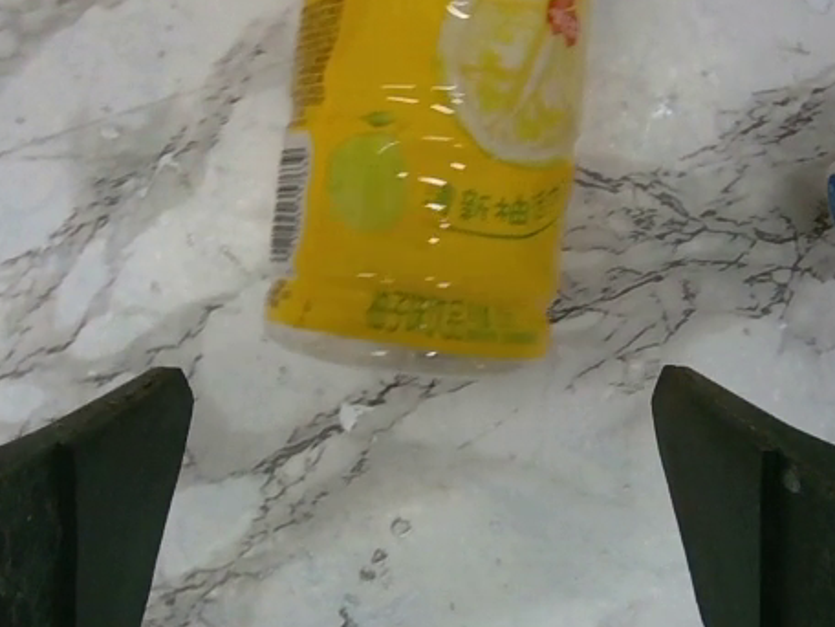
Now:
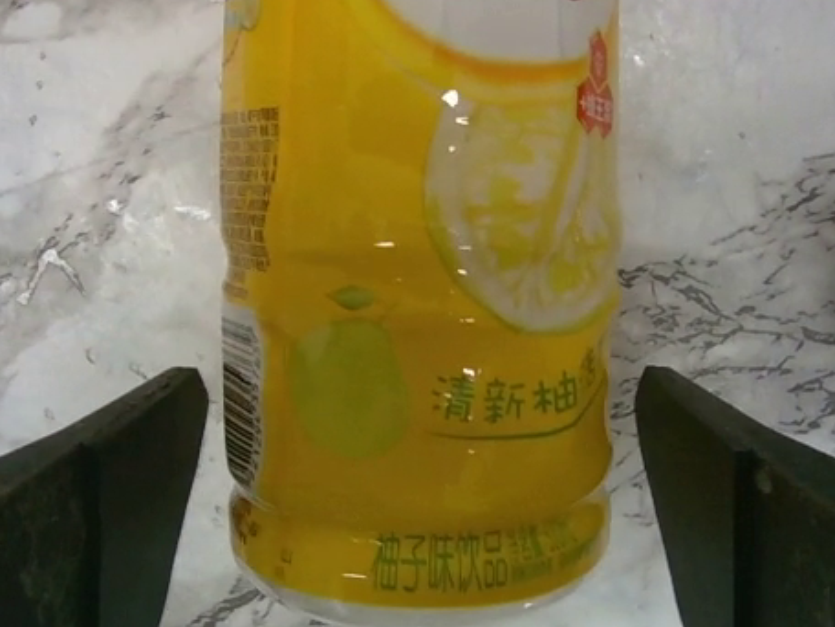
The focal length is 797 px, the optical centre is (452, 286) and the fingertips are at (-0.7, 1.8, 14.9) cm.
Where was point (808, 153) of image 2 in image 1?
[756, 88]
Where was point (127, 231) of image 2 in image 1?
[227, 141]
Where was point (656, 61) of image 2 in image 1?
[637, 14]
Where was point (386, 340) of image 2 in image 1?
[396, 149]
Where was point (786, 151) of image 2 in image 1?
[739, 86]
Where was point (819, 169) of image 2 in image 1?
[765, 101]
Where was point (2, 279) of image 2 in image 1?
[128, 177]
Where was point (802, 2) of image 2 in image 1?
out of view
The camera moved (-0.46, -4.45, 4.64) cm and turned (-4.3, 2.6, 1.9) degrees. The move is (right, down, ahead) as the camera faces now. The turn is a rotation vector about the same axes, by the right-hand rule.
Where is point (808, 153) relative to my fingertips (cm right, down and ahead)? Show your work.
Same point in image 1: (756, 88)
Lens distortion: small
With the camera's turn undone = (756, 88) rotated by (4.3, -2.6, -1.9) degrees = (714, 17)
Shift in y = 17 - 153 = -136 px
Pixels from centre = 17 - 286 = -269 px
Depth = (focal length * move down - pixels from centre * move ahead) / shift = (797 * (-4.45) - (-269) * 4.64) / (-136) = (-3546.65 - (-1248.16)) / (-136) = -2298.49 / (-136) = 16.9 cm
Right of the camera = (x - centre x) * depth / focal length = (808 - 452) * 16.9 / 797 = 7.5 cm
Down from the camera = (y - centre y) * depth / focal length = (153 - 286) * 16.9 / 797 = -2.8 cm
From the fingertips = (right, down, depth) - fingertips = (7.5, -2.8, 16.9) - (-0.7, 1.8, 14.9) = (8.2, -4.6, 2.0) cm
Is that point where the fingertips would close? no
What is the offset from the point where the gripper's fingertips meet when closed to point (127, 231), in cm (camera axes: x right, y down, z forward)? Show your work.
Same point in image 1: (227, 141)
Lens distortion: small
With the camera's turn undone = (227, 141) rotated by (4.3, -2.6, -1.9) degrees = (177, 84)
Shift in y = 84 - 231 = -147 px
Pixels from centre = 84 - 286 = -202 px
Depth = (focal length * move down - pixels from centre * move ahead) / shift = (797 * (-4.45) - (-202) * 4.64) / (-147) = (-3546.65 - (-937.28)) / (-147) = -2609.37 / (-147) = 17.8 cm
Right of the camera = (x - centre x) * depth / focal length = (127 - 452) * 17.8 / 797 = -7.3 cm
Down from the camera = (y - centre y) * depth / focal length = (231 - 286) * 17.8 / 797 = -1.2 cm
From the fingertips = (right, down, depth) - fingertips = (-7.3, -1.2, 17.8) - (-0.7, 1.8, 14.9) = (-6.6, -3.0, 2.9) cm
Is that point where the fingertips would close? no
